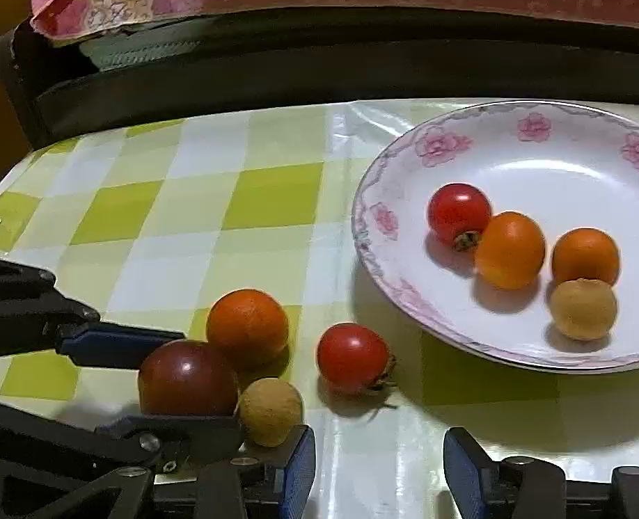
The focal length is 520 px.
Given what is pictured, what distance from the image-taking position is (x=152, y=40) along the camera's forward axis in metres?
0.384

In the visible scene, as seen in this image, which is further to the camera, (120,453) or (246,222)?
(246,222)

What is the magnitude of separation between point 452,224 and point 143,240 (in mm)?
182

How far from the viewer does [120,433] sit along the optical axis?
0.144 m

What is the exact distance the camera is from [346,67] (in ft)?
1.118

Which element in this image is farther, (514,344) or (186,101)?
(186,101)

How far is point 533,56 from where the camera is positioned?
0.985 ft

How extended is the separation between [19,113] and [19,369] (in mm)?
276

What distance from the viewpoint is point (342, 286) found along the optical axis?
24.6 cm

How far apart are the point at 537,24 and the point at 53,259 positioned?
34.9 cm

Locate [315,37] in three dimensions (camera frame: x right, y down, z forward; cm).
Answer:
(-0.6, -15.9, 34.7)

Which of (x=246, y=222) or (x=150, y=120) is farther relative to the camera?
(x=150, y=120)

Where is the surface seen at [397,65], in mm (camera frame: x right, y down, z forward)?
(50, -133, 331)

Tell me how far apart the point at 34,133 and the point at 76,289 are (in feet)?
0.750

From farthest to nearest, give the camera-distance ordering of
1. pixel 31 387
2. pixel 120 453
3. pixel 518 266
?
1. pixel 31 387
2. pixel 518 266
3. pixel 120 453

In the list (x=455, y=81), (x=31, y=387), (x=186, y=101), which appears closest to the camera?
(x=31, y=387)

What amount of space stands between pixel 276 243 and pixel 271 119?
0.116 meters

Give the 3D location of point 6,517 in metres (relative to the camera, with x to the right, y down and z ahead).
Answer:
(-0.074, 0.055, 0.091)

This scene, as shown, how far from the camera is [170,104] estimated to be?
0.386 m

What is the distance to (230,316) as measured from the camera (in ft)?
0.680

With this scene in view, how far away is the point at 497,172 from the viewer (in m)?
0.268

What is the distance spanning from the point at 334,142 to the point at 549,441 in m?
0.224

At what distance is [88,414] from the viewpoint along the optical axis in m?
0.218
